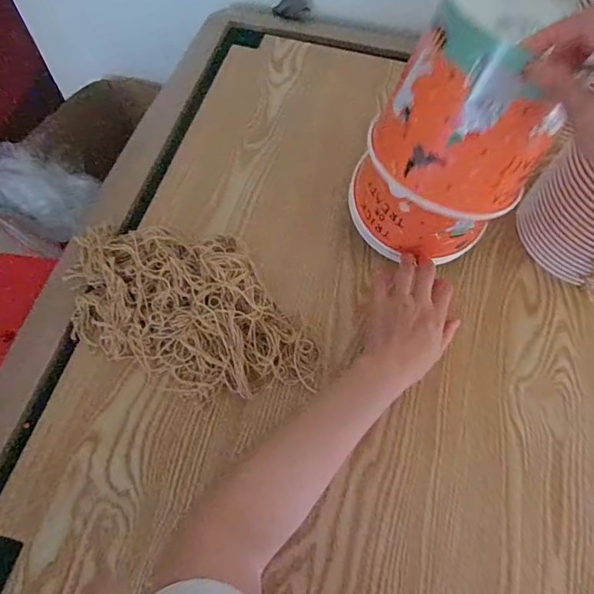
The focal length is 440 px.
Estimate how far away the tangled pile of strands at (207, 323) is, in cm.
46.9
